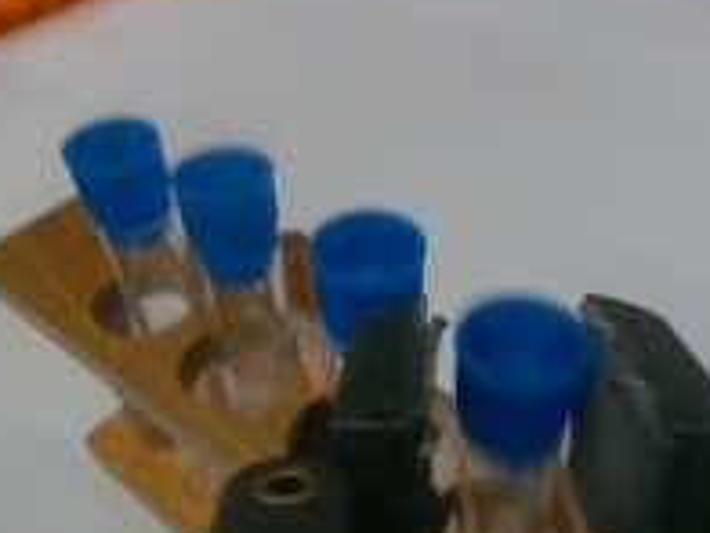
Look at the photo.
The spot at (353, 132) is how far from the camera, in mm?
365
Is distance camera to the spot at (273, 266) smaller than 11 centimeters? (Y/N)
N
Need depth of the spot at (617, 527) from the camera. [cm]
7.9
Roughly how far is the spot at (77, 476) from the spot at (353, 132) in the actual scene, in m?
0.194
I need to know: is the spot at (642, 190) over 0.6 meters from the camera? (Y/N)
N
